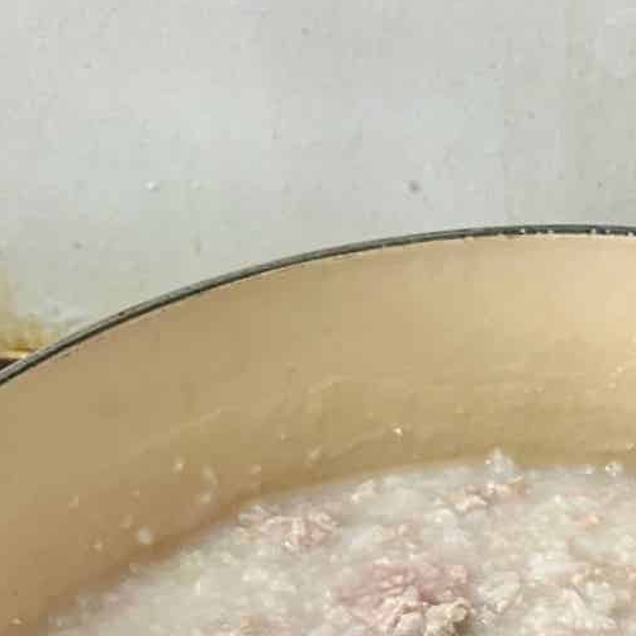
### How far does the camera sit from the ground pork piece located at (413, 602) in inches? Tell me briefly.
Estimated at 19.5 in.

